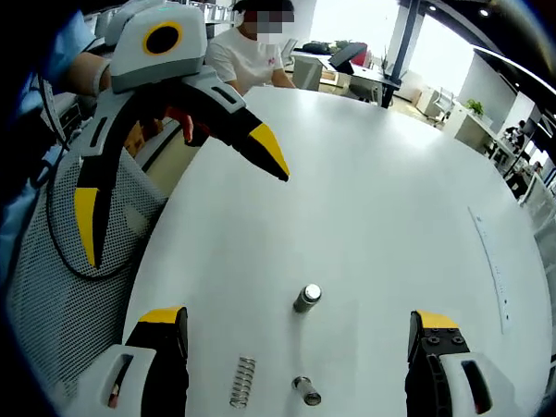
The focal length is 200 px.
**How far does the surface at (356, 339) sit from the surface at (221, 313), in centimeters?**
About 14 cm.

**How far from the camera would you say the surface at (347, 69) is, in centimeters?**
About 57 cm.

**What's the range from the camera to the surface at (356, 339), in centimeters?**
About 15 cm.

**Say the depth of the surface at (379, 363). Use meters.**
About 0.13 m.

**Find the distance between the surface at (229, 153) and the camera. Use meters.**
About 0.32 m.

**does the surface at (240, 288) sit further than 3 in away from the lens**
Yes.

